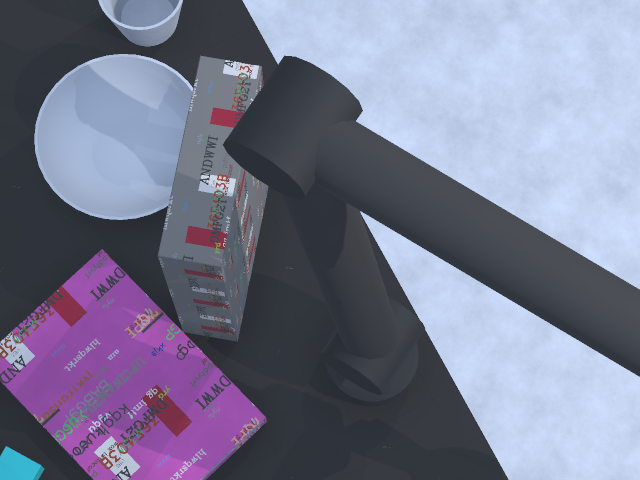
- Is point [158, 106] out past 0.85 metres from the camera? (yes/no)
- Yes
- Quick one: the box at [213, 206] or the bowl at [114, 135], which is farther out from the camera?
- The bowl is further.
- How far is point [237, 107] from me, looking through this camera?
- 1.82 metres or so.
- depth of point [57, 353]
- Roughly 2.04 metres from the viewpoint.
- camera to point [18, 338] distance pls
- Somewhere near 2.05 metres.
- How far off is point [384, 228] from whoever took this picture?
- Looks like 3.06 metres.
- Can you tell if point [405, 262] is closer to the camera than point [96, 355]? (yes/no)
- No
